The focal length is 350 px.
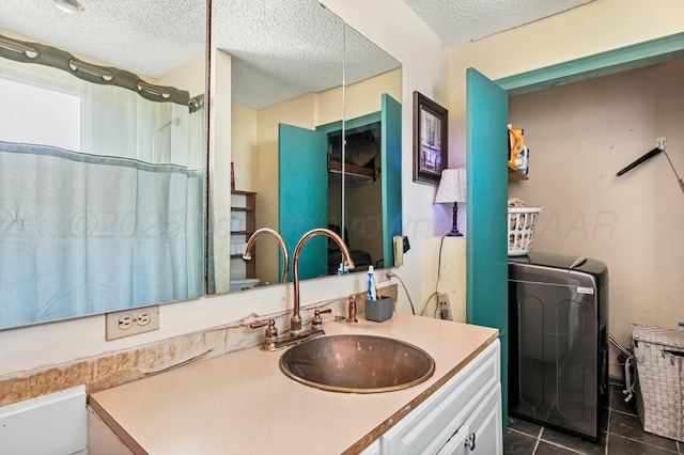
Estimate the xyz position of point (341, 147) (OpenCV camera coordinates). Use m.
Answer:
(0.00, -0.36, 1.57)

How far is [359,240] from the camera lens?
1.65 meters

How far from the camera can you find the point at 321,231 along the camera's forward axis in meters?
1.29

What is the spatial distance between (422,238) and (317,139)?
37.9 inches

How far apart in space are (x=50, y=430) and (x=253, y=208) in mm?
719

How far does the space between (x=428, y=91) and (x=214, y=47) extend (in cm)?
142

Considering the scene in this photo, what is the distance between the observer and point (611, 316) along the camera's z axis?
107 inches

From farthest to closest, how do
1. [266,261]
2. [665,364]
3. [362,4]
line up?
[665,364] → [362,4] → [266,261]

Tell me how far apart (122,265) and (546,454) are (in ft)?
7.14

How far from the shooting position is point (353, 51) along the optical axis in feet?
5.23

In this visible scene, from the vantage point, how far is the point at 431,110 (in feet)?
6.86

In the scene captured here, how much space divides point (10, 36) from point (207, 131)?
1.44 ft

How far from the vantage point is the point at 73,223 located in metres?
0.77

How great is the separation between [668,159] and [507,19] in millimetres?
1623

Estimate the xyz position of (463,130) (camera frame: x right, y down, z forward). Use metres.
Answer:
(0.79, -0.63, 2.28)

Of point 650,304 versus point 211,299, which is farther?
point 650,304

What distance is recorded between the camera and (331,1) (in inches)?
57.6

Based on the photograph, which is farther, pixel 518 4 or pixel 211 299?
pixel 518 4

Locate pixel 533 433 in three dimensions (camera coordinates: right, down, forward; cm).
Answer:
(111, 119, 201)

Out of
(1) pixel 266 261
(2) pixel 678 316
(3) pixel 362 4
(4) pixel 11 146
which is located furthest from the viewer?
(2) pixel 678 316

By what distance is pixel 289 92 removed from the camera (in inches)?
52.4

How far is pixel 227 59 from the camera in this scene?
1.09 metres

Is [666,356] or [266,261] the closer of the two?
[266,261]
